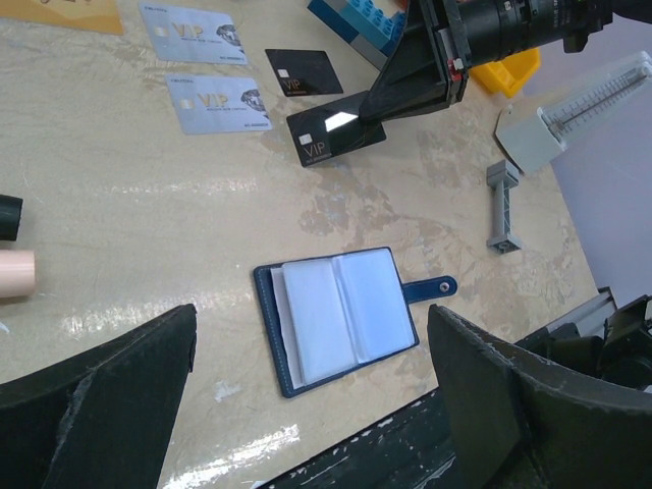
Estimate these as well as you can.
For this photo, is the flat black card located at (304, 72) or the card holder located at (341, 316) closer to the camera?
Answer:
card holder
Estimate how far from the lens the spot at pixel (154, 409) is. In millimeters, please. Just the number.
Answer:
111
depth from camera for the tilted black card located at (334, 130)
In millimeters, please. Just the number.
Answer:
379
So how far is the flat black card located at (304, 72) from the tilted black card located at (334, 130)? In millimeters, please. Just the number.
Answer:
86
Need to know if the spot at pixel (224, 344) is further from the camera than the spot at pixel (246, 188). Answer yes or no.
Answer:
no
